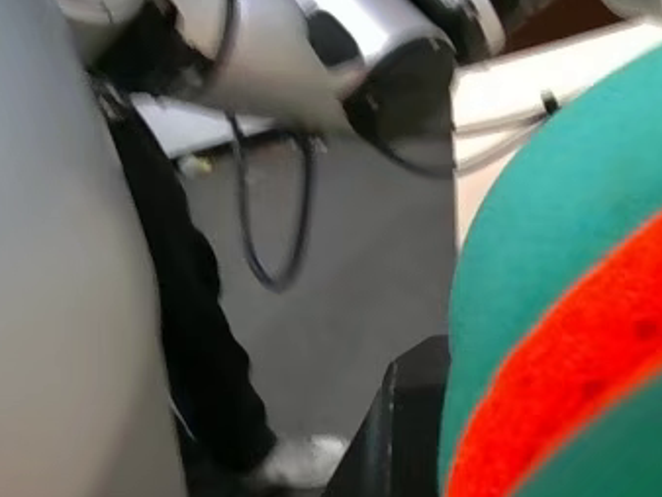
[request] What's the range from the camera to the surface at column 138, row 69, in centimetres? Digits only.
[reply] 30.5
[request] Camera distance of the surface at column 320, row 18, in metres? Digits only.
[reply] 0.349
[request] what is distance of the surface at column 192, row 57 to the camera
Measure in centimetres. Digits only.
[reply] 31.1
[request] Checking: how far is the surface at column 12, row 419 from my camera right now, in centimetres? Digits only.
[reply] 18.0
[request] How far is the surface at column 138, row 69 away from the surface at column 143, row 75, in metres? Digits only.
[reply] 0.004
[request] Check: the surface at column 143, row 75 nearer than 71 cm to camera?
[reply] Yes
